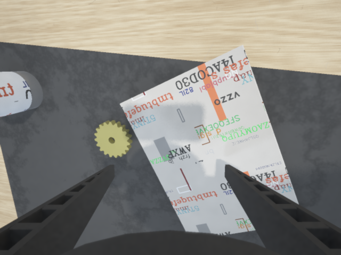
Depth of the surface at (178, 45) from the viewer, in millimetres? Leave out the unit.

176

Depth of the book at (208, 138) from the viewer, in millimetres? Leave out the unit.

188

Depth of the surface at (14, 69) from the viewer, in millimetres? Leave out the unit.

225

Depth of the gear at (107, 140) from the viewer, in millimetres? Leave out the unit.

218

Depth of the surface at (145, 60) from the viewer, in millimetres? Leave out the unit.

187

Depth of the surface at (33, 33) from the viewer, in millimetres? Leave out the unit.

205

